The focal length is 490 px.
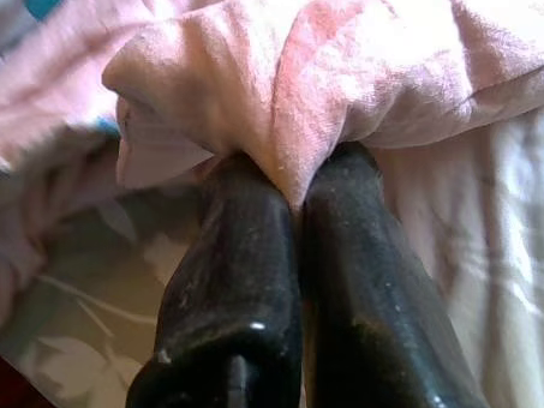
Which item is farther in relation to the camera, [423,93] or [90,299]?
[90,299]

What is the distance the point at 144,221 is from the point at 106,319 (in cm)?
5.5

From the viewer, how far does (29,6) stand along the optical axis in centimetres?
33.1

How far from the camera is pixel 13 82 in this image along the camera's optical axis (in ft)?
0.994

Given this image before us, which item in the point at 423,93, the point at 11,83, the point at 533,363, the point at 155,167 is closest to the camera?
the point at 423,93

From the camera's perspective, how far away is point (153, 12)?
0.835 feet

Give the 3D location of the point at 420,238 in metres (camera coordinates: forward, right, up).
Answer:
(0.218, 0.067, -0.016)

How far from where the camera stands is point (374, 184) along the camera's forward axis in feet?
0.228

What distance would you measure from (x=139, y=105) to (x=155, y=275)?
164 millimetres

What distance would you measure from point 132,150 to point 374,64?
63mm

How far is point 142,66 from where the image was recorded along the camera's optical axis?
0.082m

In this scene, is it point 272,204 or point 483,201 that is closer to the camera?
point 272,204

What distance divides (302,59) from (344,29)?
1.1 centimetres

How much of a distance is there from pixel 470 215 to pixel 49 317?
21.9 centimetres

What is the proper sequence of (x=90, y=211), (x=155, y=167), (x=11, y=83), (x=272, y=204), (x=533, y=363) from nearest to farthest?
(x=272, y=204) → (x=155, y=167) → (x=533, y=363) → (x=90, y=211) → (x=11, y=83)

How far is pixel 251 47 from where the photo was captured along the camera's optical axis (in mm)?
77

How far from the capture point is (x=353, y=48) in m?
0.080

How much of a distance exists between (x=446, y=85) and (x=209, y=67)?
4.5 cm

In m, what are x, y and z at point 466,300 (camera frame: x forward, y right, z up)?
(0.203, 0.083, -0.041)

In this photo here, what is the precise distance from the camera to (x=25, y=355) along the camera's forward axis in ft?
0.841

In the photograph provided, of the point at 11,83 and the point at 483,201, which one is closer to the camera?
the point at 483,201

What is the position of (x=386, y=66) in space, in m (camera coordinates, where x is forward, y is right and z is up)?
(0.080, 0.019, 0.023)

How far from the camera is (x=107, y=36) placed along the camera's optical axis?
10.32 inches
